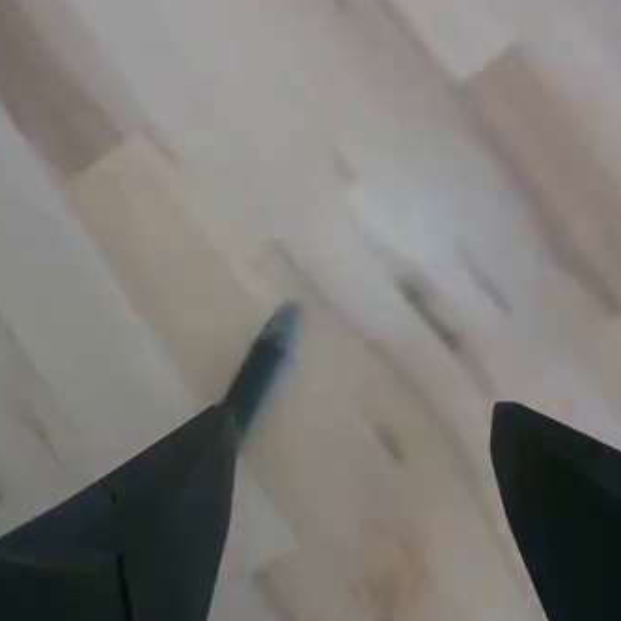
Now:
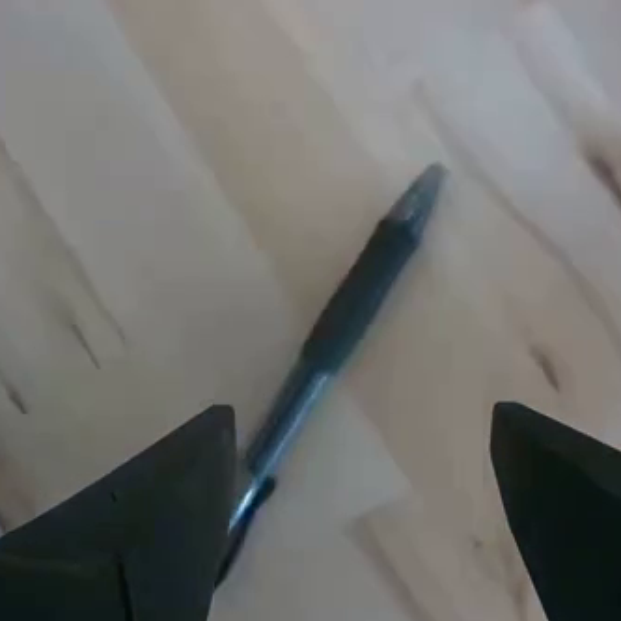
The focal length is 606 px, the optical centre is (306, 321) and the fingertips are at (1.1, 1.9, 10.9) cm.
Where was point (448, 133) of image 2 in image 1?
[301, 276]
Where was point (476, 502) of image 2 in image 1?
[354, 554]
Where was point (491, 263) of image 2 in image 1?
[340, 367]
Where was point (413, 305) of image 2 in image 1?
[286, 400]
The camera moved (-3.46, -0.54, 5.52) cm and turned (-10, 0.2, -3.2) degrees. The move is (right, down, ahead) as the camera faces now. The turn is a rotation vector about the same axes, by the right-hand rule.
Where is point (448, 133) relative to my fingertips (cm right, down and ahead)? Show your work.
Same point in image 1: (301, 276)
Lens distortion: small
Corrected for the turn = (301, 276) rotated by (10, -0.2, 3.2) degrees = (304, 167)
Shift in x = 304 - 448 = -144 px
Pixels from centre = 304 - 306 = -2 px
Depth = (focal length * move right - pixels from centre * move ahead) / shift = (606 * (-3.46) - (-2) * 5.52) / (-144) = (-2096.76 - (-11.04)) / (-144) = -2085.72 / (-144) = 14.5 cm
Right of the camera = (x - centre x) * depth / focal length = (448 - 306) * 14.5 / 606 = 3.4 cm
Down from the camera = (y - centre y) * depth / focal length = (133 - 321) * 14.5 / 606 = -4.5 cm
Offset = (right, down, depth) - fingertips = (3.4, -4.5, 14.5) - (1.1, 1.9, 10.9) = (2.3, -6.4, 3.6) cm
Between the fingers? no
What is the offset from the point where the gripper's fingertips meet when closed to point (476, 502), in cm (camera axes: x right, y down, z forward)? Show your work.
Same point in image 1: (354, 554)
Lens distortion: small
Corrected for the turn = (354, 554) rotated by (10, -0.2, 3.2) degrees = (340, 441)
Shift in x = 340 - 476 = -136 px
Pixels from centre = 340 - 306 = 34 px
Depth = (focal length * move right - pixels from centre * move ahead) / shift = (606 * (-3.46) - 34 * 5.52) / (-136) = (-2096.76 - 187.68) / (-136) = -2284.44 / (-136) = 16.8 cm
Right of the camera = (x - centre x) * depth / focal length = (476 - 306) * 16.8 / 606 = 4.7 cm
Down from the camera = (y - centre y) * depth / focal length = (502 - 321) * 16.8 / 606 = 5.0 cm
Offset = (right, down, depth) - fingertips = (4.7, 5.0, 16.8) - (1.1, 1.9, 10.9) = (3.6, 3.1, 5.9) cm
Between the fingers? no
